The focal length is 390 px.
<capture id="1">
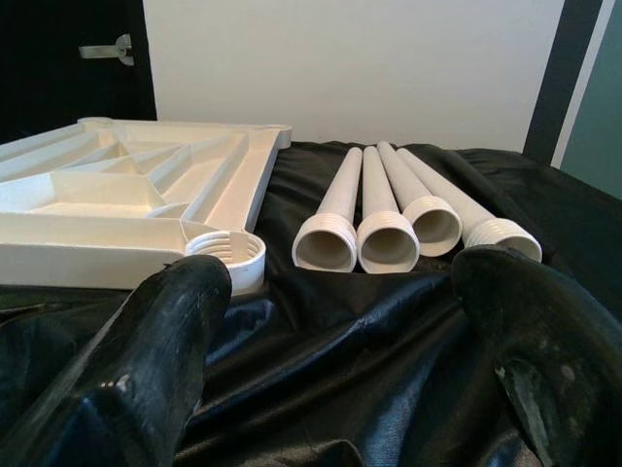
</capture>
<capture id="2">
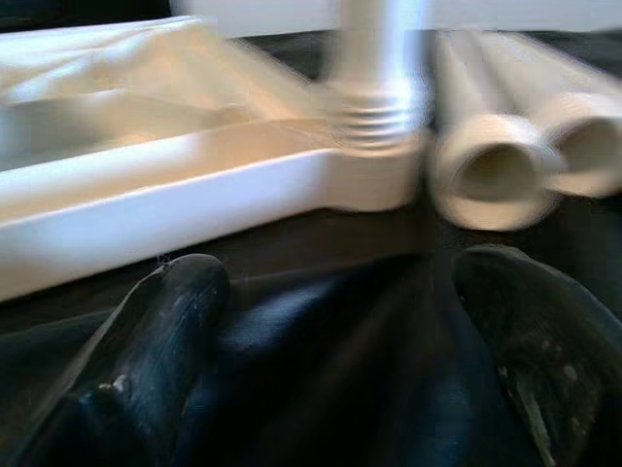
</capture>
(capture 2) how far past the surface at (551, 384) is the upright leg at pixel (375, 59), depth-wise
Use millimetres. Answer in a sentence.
The upright leg at pixel (375, 59) is farther from the camera than the surface at (551, 384) by 97 millimetres.
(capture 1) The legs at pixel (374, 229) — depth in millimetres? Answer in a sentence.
The legs at pixel (374, 229) appears at a camera distance of 305 millimetres.
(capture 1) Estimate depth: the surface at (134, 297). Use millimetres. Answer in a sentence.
Measured from the camera, the surface at (134, 297) is 72 millimetres away.
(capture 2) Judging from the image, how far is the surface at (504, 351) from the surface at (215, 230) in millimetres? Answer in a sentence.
The real-world distance between the surface at (504, 351) and the surface at (215, 230) is approximately 123 millimetres.
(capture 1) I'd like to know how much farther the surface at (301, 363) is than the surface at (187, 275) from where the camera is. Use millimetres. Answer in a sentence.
The depth of the surface at (301, 363) exceeds that of the surface at (187, 275) by 109 millimetres.
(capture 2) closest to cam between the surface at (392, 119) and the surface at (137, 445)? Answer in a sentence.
Of the surface at (137, 445) and the surface at (392, 119), the one nearer the lens is the surface at (137, 445).
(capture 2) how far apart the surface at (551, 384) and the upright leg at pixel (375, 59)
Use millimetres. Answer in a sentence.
The estimated distance from the upright leg at pixel (375, 59) to the surface at (551, 384) is 136 millimetres.
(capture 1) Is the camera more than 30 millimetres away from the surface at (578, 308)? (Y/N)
Y
